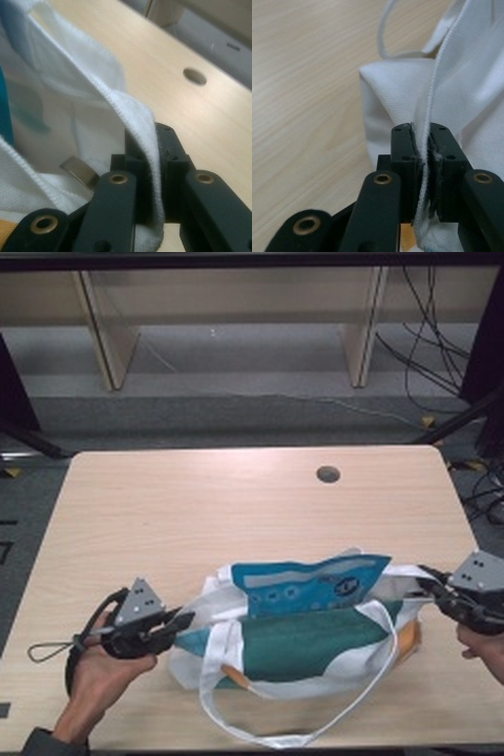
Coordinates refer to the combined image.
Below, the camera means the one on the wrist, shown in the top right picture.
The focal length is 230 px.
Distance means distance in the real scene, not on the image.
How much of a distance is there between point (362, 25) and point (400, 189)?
303 mm

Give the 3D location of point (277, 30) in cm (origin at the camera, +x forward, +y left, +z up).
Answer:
(33.1, 13.9, 13.3)

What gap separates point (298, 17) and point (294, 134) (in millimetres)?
217

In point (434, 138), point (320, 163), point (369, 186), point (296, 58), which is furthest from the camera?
point (296, 58)

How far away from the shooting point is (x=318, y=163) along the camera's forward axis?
0.198 m

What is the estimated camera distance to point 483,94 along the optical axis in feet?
0.514

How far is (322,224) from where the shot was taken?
2.33 inches

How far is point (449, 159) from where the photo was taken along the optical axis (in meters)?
0.077

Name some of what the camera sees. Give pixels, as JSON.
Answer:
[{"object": "bag", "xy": [430, 105]}]

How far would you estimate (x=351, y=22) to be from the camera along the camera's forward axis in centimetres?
33.1

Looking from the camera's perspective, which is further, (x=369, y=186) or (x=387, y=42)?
(x=387, y=42)

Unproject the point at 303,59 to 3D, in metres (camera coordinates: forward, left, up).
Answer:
(0.288, 0.091, 0.081)

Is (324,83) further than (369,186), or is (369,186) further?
(324,83)

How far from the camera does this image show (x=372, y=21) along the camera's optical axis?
328mm

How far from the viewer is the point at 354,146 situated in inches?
8.08

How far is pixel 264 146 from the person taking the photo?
0.215 meters

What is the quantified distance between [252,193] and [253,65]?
0.550 feet
